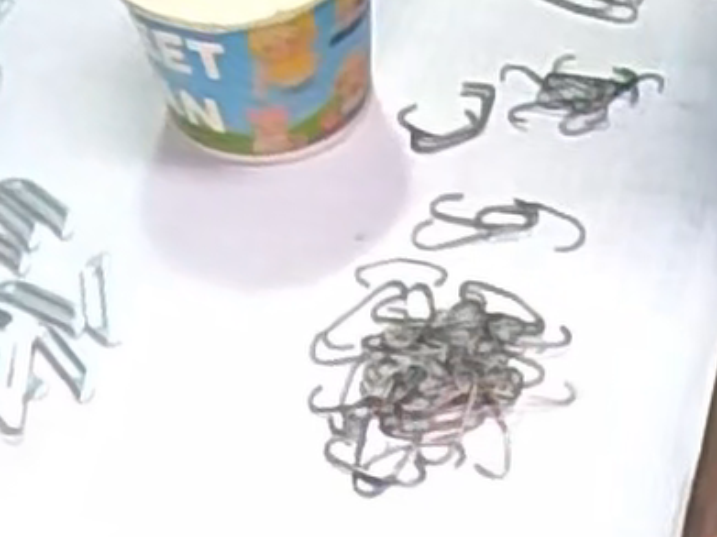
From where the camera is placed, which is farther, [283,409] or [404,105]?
[404,105]

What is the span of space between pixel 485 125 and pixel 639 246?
8.1cm

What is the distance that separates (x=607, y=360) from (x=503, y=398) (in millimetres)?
37

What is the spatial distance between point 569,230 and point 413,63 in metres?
0.105

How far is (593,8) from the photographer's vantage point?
0.540 metres

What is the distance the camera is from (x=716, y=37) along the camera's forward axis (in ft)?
1.694

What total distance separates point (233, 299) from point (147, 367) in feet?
0.127

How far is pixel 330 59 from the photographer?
472 mm

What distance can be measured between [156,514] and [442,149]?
173 millimetres

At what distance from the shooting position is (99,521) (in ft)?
1.339

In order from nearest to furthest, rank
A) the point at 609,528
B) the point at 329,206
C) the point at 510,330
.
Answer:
the point at 609,528, the point at 510,330, the point at 329,206

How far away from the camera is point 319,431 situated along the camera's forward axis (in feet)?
1.382

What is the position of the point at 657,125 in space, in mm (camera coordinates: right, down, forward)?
(110, -53, 492)

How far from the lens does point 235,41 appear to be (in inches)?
17.72

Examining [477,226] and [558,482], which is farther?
[477,226]

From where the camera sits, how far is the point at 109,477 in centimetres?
41.9

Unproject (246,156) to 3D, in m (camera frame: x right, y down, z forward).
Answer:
(-0.041, -0.041, 0.498)

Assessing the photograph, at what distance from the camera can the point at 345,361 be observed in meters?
0.437

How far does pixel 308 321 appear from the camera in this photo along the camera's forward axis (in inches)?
17.74

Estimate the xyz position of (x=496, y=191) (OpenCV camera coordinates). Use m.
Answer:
(0.049, -0.027, 0.477)

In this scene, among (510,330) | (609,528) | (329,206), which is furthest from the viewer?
(329,206)

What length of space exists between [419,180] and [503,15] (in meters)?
0.099

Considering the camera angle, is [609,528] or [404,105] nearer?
[609,528]
